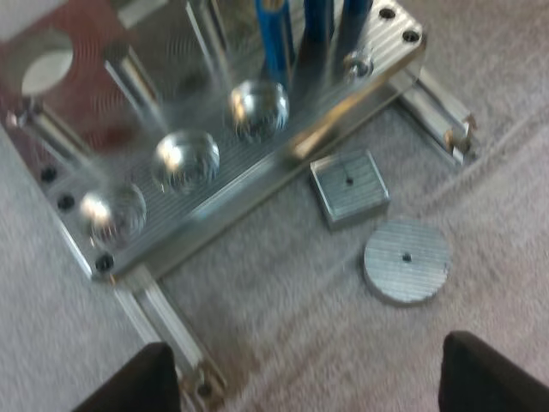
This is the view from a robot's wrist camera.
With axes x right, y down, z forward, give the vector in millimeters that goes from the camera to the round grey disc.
71, 23, 306

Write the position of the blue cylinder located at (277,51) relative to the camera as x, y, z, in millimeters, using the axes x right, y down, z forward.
-4, -95, 305

